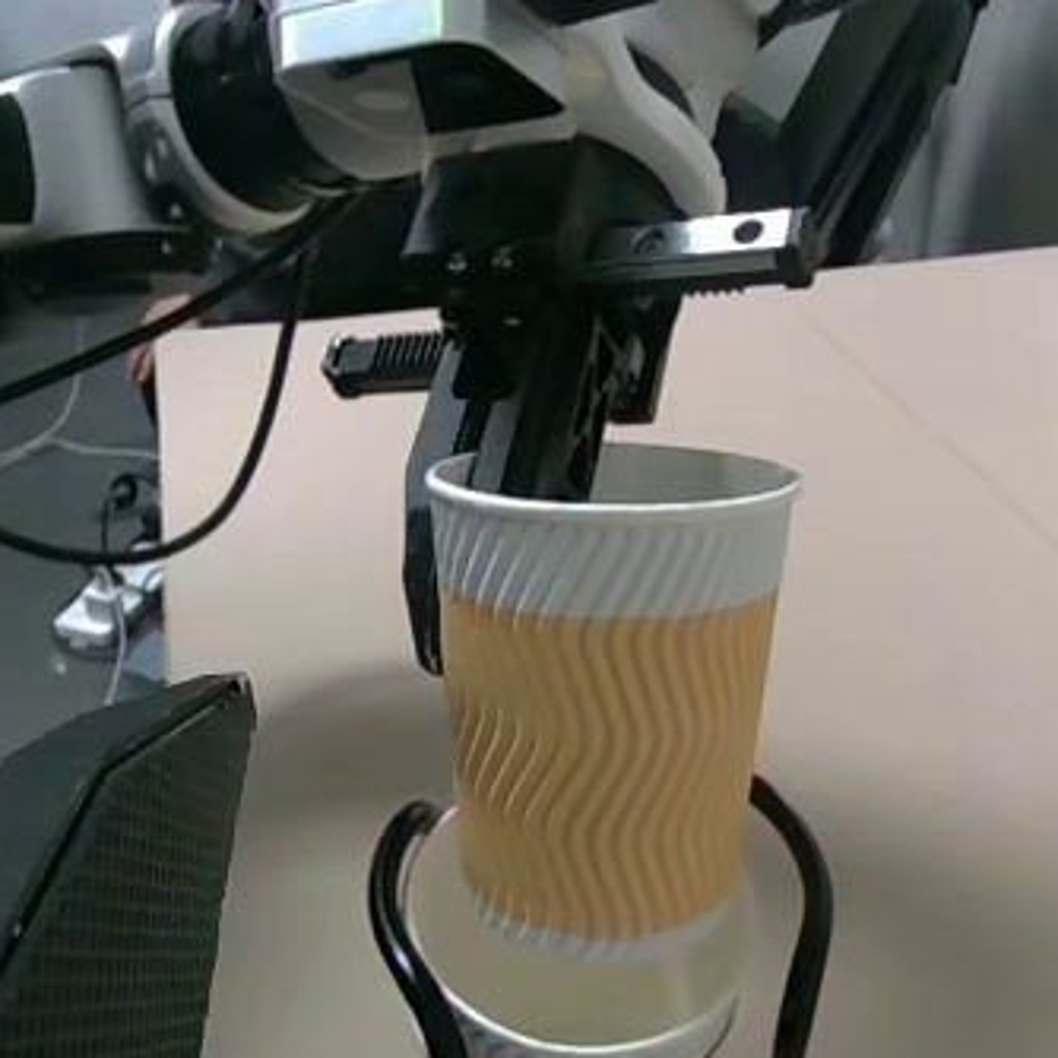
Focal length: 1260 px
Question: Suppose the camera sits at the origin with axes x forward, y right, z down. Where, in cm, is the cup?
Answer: (19.3, 0.8, 0.5)

